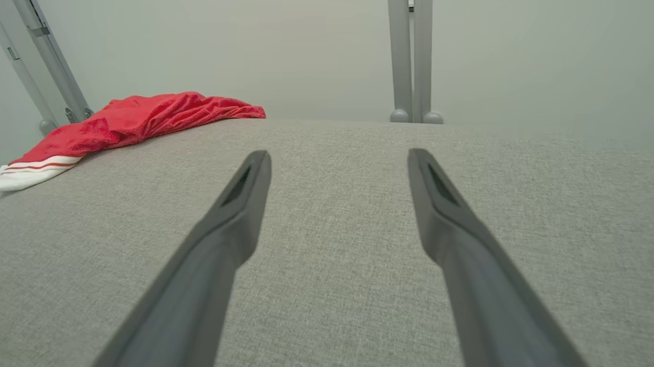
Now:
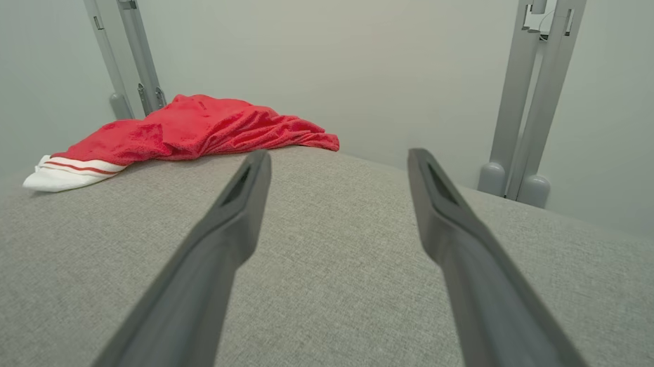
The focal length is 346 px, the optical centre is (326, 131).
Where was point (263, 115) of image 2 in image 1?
[193, 97]
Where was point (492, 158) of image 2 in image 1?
[397, 107]
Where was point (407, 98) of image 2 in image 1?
[320, 70]
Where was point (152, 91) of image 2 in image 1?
[80, 112]
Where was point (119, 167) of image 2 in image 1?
[75, 158]
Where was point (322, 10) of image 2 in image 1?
[231, 5]
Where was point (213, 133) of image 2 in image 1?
[152, 117]
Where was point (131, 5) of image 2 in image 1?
[44, 32]
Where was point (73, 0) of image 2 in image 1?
out of view
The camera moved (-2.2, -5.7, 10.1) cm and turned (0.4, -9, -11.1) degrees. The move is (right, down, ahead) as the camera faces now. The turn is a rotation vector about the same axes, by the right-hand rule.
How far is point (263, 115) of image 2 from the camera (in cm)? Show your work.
Same point in image 1: (193, 97)
Lens distortion: small
Corrected for the turn = (193, 97) rotated by (-0.4, 9, 11.1) degrees = (260, 82)
Disparity in y = 82 - 115 = -33 px
Pixels from centre = 82 - 131 = -49 px
Depth = (focal length * move down - pixels from centre * move ahead) / disparity = (346 * (-5.7) - (-49) * 10.1) / (-33) = (-1972.2 - (-494.9)) / (-33) = -1477.3 / (-33) = 44.8 cm
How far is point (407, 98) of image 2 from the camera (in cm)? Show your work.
Same point in image 1: (320, 70)
Lens distortion: small
Corrected for the turn = (320, 70) rotated by (-0.4, 9, 11.1) degrees = (386, 77)
Disparity in x = 386 - 407 = -21 px
Pixels from centre = 386 - 326 = 60 px
Depth = (focal length * move right - pixels from centre * move ahead) / disparity = (346 * (-2.2) - 60 * 10.1) / (-21) = (-761.2 - 606) / (-21) = -1367.2 / (-21) = 65.1 cm
